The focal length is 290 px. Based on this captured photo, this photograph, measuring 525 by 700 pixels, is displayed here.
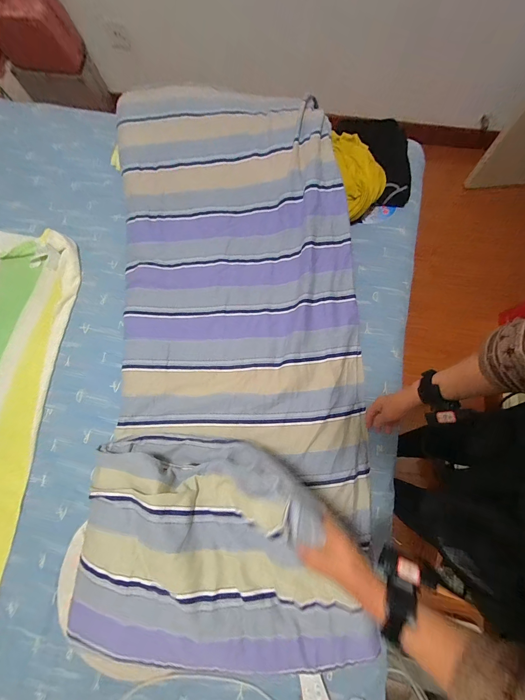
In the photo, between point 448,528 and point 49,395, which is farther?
point 49,395

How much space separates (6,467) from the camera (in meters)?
0.707

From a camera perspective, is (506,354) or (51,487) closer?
(506,354)

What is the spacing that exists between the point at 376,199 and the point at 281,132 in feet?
1.031

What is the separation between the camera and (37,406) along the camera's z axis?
29.96 inches

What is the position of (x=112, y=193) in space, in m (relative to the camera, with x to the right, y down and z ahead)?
(-0.458, -0.474, 0.943)

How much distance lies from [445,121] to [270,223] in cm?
164.8

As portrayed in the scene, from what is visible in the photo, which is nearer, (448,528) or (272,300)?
(448,528)

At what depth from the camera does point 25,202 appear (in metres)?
0.970

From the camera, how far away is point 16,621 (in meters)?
0.629

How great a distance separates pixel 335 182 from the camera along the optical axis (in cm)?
77.5

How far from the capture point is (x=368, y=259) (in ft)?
2.691

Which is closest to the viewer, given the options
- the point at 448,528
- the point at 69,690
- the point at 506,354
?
the point at 506,354

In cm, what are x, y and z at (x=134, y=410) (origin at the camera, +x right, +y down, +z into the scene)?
(-30.8, 15.3, 70.0)

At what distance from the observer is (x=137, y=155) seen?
0.862 m

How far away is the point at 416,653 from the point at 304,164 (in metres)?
0.933

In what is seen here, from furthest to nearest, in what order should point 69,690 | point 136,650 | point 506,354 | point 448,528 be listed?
point 69,690 > point 136,650 > point 448,528 > point 506,354

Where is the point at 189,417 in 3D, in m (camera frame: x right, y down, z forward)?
(-0.172, 0.165, 0.678)

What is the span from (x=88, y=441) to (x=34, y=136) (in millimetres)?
1021

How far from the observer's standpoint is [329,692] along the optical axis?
54.1 centimetres

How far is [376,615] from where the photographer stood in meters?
0.324

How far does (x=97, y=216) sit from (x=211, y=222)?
0.388 m

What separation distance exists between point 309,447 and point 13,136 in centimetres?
136.7
